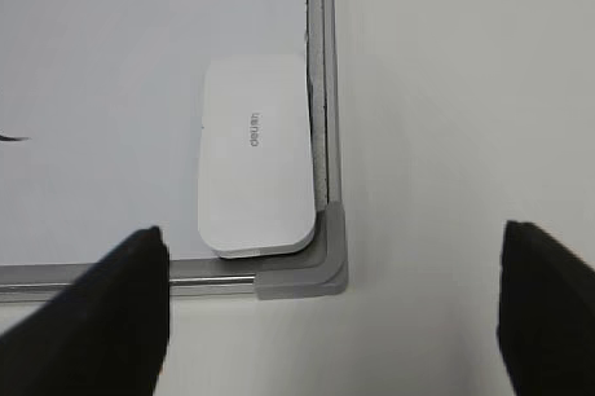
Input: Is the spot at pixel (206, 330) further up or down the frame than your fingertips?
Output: Down.
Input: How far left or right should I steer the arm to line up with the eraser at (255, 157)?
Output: 3.4cm left.
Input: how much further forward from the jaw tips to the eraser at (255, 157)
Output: About 17.9cm.
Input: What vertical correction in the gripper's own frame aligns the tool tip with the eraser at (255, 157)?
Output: 6.5cm down.
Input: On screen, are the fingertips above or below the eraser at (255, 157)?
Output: Below.
